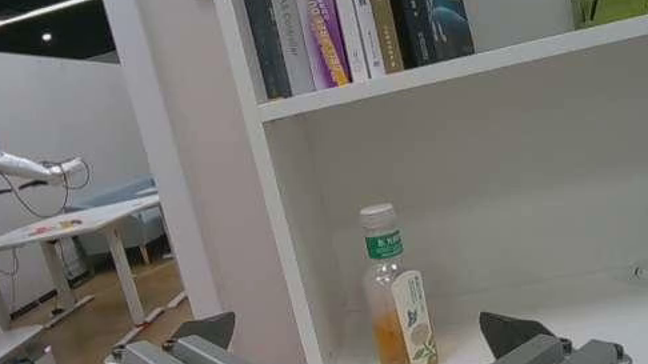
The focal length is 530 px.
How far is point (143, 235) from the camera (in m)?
4.80
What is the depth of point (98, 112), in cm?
552.3
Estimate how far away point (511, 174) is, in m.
0.76
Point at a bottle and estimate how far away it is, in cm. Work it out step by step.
Pixel: (404, 340)
Opposite edges: (366, 293), (422, 281)
Span in pixels = √((422 - 366)² + (293 - 281)²) = 57 px
Actual span ≈ 6.4 cm
Depth = focal length · actual span / span in pixels = 530 · 6.4 / 57 = 59.5 cm
